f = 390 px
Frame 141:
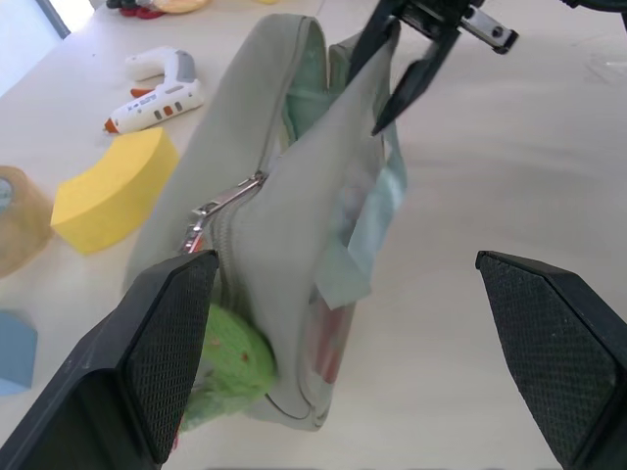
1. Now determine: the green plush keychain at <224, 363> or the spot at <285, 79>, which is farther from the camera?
The spot at <285, 79> is more distant.
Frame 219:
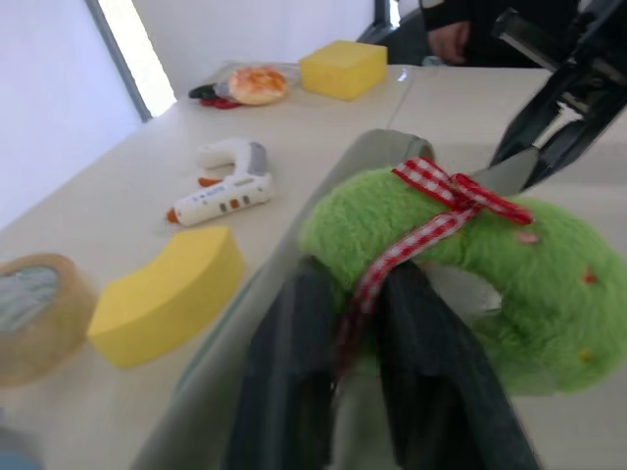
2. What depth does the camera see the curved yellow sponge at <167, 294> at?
Around 284 mm.
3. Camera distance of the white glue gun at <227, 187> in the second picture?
Estimated at 402 mm.
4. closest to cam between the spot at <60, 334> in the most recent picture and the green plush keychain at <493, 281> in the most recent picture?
The green plush keychain at <493, 281> in the most recent picture is nearer.
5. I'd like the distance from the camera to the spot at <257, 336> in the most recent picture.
It's about 66 mm away.
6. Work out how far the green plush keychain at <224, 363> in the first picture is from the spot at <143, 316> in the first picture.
They're about 68 mm apart.
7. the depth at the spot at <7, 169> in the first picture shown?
Maybe 359 mm.
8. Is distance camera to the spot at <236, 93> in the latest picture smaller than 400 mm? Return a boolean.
False
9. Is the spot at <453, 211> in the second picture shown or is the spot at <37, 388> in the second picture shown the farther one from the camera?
The spot at <37, 388> in the second picture shown, I'd say.
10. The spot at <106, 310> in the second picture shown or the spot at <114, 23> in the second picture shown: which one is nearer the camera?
The closer one is the spot at <106, 310> in the second picture shown.
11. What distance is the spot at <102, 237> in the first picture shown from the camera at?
It's about 340 mm away.
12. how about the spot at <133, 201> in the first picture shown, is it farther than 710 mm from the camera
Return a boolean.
False
